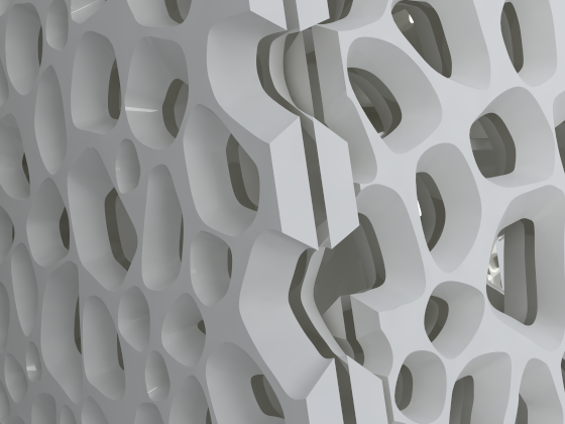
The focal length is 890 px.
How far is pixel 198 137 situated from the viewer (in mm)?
1211

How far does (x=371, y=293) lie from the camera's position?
117 centimetres

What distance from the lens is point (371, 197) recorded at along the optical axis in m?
1.16

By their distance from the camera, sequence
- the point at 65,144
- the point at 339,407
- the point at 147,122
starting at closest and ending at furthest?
the point at 339,407 → the point at 147,122 → the point at 65,144

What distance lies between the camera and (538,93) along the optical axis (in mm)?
1365

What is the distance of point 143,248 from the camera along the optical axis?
1.33m

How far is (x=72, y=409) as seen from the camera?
5.19 ft

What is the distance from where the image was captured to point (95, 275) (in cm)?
147

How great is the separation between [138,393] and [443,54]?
71cm

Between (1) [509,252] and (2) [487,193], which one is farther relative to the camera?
(1) [509,252]

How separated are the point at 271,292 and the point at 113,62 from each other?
0.54m

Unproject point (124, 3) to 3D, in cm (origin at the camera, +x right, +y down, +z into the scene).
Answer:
(-22, -30, 132)

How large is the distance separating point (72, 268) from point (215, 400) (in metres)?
0.49

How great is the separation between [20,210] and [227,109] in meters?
0.73

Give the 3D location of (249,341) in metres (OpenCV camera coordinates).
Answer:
(-0.04, 0.16, 1.11)

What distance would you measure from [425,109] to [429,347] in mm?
331

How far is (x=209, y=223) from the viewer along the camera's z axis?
1179mm

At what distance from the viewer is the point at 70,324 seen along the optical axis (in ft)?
5.48

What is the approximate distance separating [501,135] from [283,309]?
1.84 ft

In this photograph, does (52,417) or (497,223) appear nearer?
(497,223)

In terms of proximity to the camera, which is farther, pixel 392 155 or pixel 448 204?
pixel 448 204

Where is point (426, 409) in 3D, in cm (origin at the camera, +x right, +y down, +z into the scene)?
(19, 26, 116)

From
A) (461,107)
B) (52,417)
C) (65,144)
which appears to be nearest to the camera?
(461,107)
